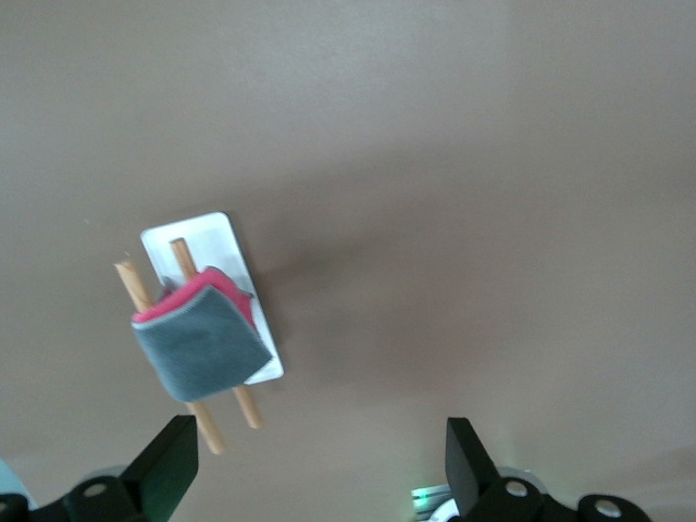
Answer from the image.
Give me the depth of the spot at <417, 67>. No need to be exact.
As far as I can tell, the spot at <417, 67> is 45 centimeters from the camera.
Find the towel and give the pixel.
<202, 344>
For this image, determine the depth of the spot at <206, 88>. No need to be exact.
The scene depth at the spot at <206, 88> is 45 centimeters.
